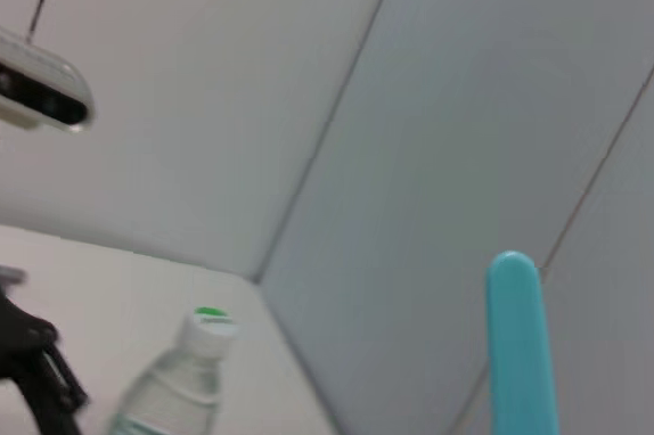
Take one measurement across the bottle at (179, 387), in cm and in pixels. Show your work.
True span ≈ 5.4 cm
Edges: (145, 370), (219, 408)
Span in pixels = √((219 - 145)² + (408 - 370)²) = 83 px
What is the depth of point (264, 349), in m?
0.786
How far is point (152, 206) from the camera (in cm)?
85.6
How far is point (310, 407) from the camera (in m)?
0.719
